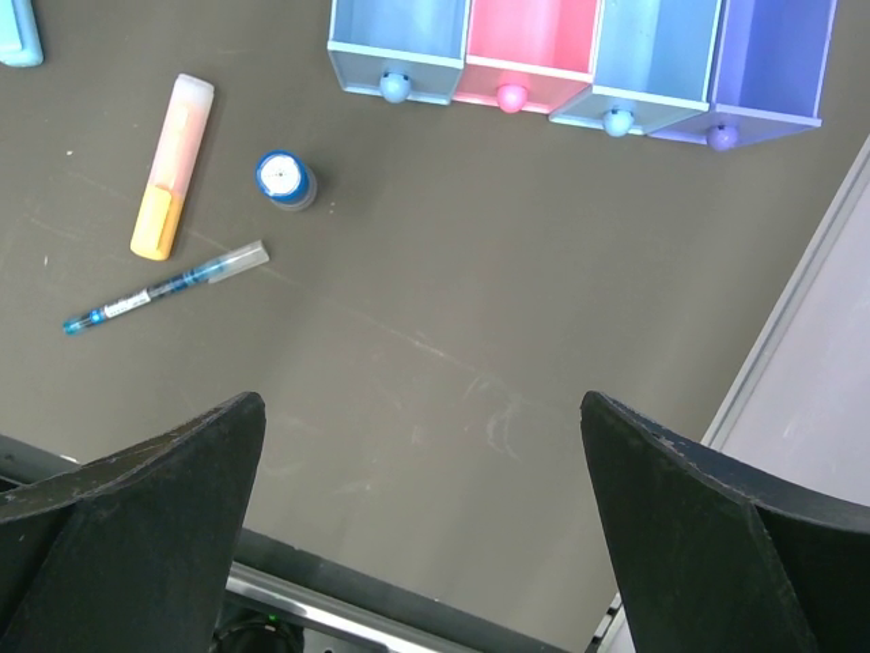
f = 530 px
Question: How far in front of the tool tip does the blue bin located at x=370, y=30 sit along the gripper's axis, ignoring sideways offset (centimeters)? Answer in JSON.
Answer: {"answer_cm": 29.1}

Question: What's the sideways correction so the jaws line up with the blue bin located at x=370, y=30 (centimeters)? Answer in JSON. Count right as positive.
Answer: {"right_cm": -3.7}

